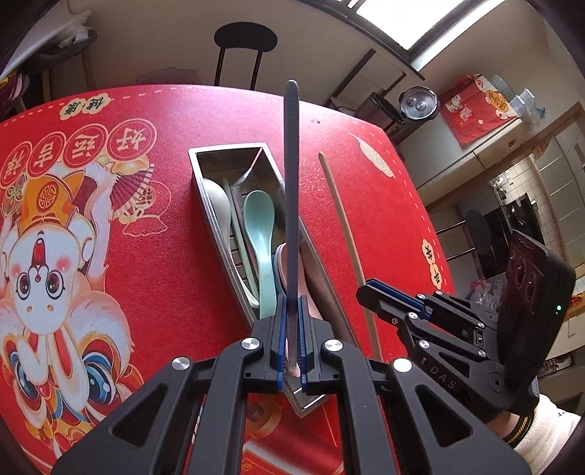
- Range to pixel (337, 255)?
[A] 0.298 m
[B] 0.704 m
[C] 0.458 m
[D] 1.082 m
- A
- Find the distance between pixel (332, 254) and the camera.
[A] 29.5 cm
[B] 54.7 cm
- A
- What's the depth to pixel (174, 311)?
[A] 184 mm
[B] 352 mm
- A
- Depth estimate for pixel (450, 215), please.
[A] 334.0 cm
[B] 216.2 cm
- B
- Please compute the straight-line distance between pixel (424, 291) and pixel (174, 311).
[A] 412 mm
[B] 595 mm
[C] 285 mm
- A
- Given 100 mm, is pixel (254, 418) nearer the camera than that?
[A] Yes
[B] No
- B
